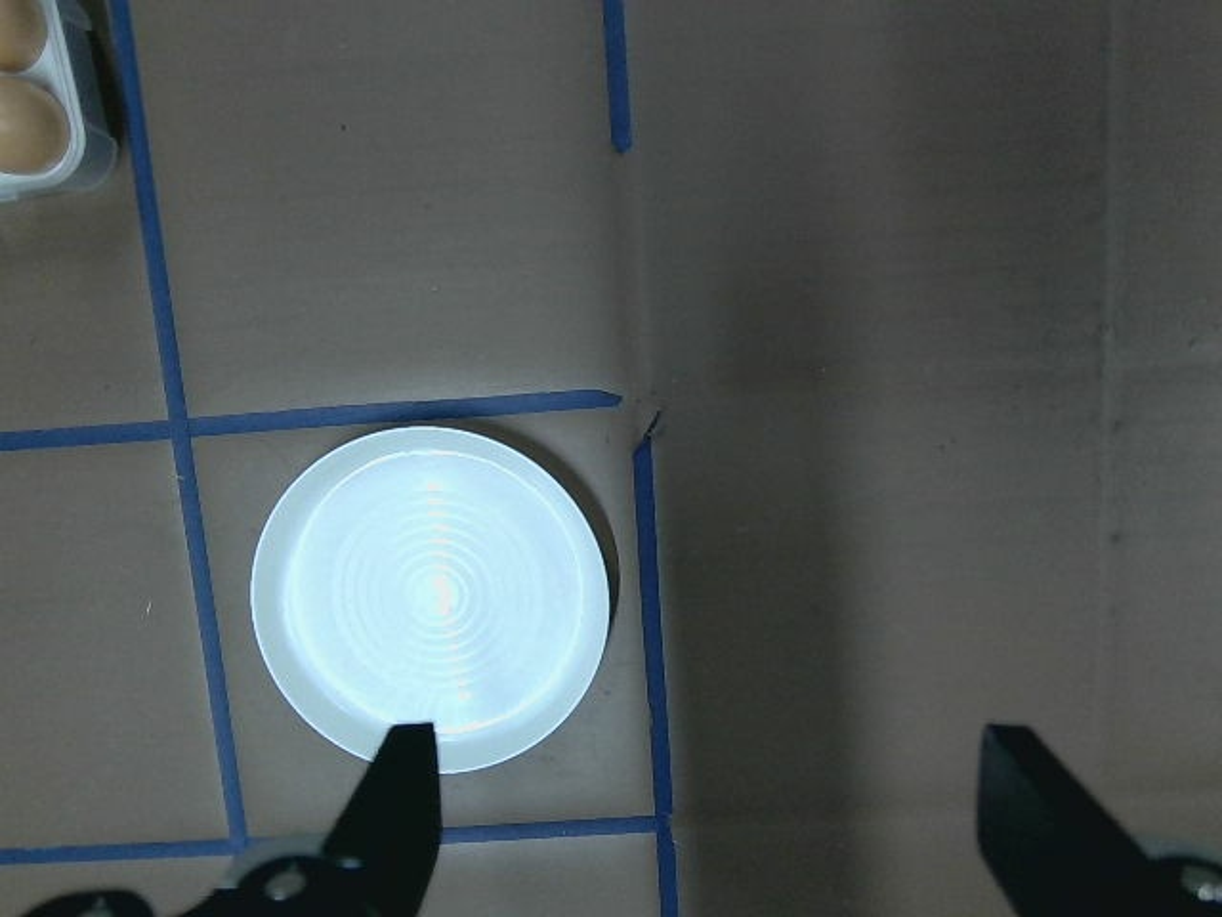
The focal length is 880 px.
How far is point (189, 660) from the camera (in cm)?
47.4
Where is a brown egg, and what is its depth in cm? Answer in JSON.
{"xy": [35, 128], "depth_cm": 39.1}
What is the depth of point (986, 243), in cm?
42.9
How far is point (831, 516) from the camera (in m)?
0.452
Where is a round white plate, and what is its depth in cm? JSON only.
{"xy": [430, 574], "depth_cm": 45.7}
